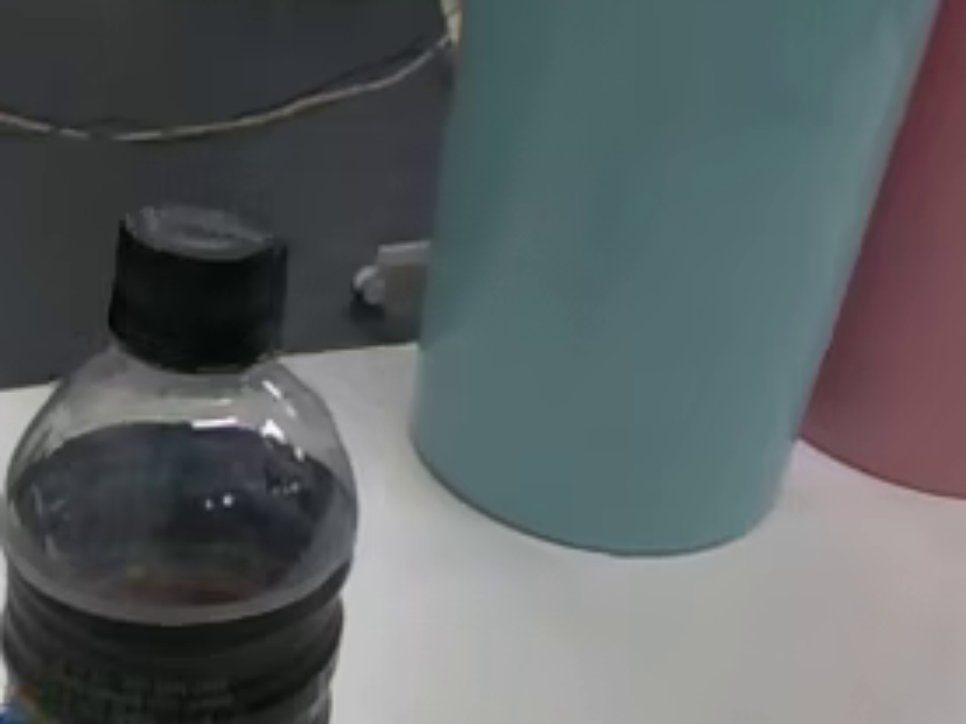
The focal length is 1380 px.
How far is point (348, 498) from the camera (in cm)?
27.1
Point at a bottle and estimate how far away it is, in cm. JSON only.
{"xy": [176, 624], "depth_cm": 24.6}
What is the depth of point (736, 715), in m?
0.424
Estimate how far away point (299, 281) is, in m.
2.497
